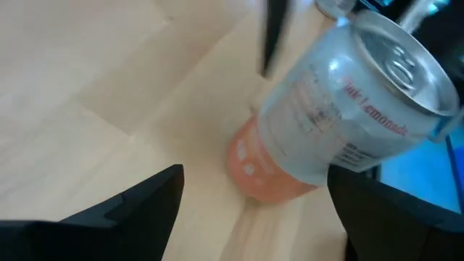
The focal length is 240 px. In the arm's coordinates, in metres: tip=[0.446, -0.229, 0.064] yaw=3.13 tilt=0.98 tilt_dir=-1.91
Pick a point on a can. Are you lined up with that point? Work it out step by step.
Can: at (326, 109)
Going straight down, the gripper lands at: (205, 208)
Error right in the picture ≈ 0.016 m
Error up in the picture ≈ 0.019 m
Picture right, in the arm's axes = (cos(yaw), sin(yaw)) = (cos(3.13), sin(3.13)) = (-1.000, 0.012)
Picture up, in the arm's axes = (-sin(yaw), cos(yaw)) = (-0.012, -1.000)
Move = error right · picture right + error up · picture up = 0.016 · (-1.000, 0.012) + 0.019 · (-0.012, -1.000) = (-0.016, -0.019) m
Goal = tip + move = (0.446, -0.229) + (-0.016, -0.019) = (0.430, -0.248) m
Length of the move = √((-0.016)² + (-0.019)²) = 0.025 m
Lined up (within 0.02 m)? 0.025 ≥ 0.02, so no
